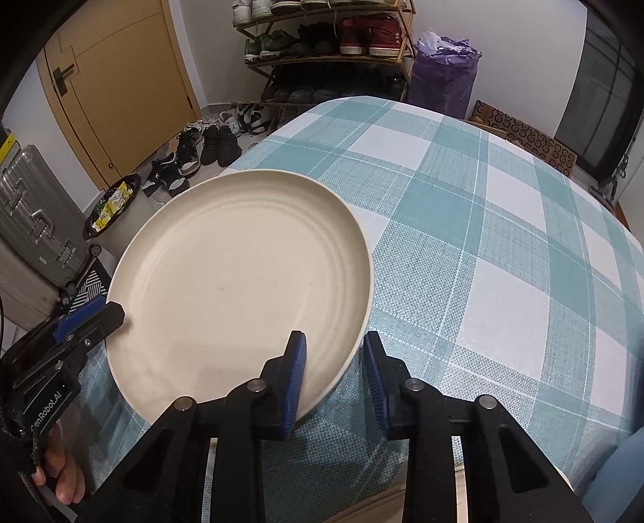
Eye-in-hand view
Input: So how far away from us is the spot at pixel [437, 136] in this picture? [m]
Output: 0.252
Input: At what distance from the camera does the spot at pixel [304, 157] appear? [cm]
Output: 23.2
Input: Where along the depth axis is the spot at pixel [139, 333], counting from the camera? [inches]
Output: 5.3
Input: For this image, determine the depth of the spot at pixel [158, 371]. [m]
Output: 0.123
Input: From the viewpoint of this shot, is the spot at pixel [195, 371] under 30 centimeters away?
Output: yes
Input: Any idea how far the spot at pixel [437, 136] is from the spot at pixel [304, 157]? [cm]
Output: 16.9
